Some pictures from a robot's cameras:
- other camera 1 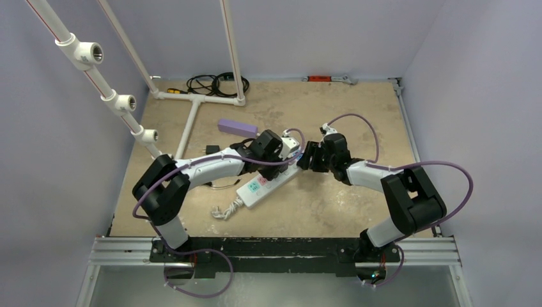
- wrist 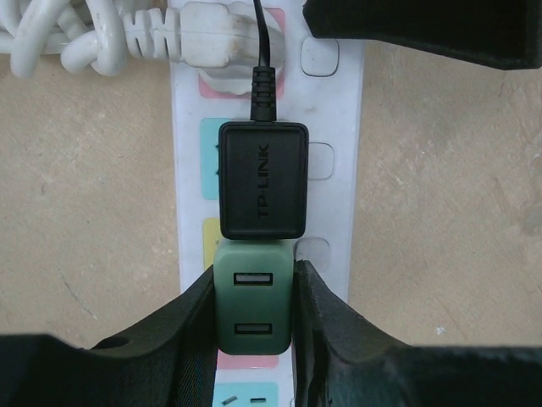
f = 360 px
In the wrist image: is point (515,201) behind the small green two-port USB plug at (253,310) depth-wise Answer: Yes.
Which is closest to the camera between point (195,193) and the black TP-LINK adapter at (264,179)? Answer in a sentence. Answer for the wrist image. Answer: The closer one is the black TP-LINK adapter at (264,179).
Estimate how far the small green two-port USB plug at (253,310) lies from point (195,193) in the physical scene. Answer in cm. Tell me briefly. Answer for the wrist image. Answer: About 6.5 cm.
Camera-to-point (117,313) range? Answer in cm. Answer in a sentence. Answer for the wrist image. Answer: The camera is 20.0 cm from point (117,313).
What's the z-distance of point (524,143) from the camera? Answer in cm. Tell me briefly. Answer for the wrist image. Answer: Somewhere near 18.5 cm.
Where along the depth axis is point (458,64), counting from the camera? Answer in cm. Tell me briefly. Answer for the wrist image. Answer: Depth: 17.5 cm.
